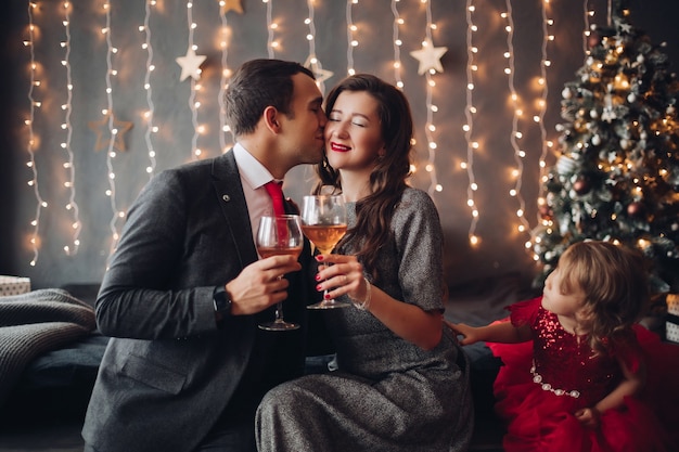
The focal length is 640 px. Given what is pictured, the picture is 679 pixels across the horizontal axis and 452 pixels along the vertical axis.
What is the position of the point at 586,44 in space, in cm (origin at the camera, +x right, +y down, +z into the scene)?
(186, -136, 484)

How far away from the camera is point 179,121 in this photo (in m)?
5.03

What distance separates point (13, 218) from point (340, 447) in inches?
172

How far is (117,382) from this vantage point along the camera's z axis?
1715 millimetres

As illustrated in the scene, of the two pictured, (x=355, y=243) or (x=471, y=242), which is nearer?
(x=355, y=243)

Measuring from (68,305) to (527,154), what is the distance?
133 inches

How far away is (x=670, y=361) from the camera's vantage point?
2.20 meters

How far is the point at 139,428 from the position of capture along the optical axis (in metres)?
1.66

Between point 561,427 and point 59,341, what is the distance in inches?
78.9

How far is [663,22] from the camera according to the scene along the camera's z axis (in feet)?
15.4

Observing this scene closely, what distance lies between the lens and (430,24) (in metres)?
4.85

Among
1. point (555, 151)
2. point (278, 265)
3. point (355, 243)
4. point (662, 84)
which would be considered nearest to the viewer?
point (278, 265)

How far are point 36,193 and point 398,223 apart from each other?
13.7 ft

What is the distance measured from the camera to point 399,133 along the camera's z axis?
6.77 ft

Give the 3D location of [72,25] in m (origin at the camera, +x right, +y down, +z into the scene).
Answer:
(-2.12, -1.59, 5.09)

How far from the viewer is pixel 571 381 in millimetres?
2109

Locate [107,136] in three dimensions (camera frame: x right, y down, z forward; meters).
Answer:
(-1.82, -0.71, 5.06)

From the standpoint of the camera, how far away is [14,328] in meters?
2.63

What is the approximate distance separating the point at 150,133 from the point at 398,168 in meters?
3.49

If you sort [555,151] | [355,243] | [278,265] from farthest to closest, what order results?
[555,151]
[355,243]
[278,265]

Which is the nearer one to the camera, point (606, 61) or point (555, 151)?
point (606, 61)

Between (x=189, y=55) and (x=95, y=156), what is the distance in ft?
3.57
